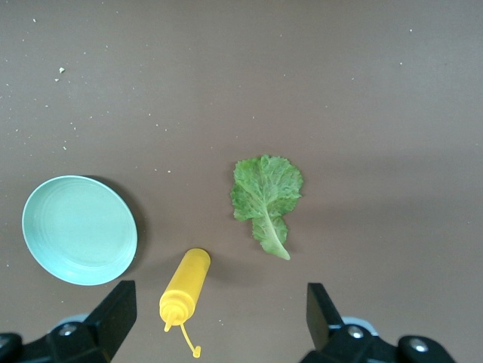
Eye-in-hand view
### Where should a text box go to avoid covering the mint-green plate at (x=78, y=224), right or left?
right

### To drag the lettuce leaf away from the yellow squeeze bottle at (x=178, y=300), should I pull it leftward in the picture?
no

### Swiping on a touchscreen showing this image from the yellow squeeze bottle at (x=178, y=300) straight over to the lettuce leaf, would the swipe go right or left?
right

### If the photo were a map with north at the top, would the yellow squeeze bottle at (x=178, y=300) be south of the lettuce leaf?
yes

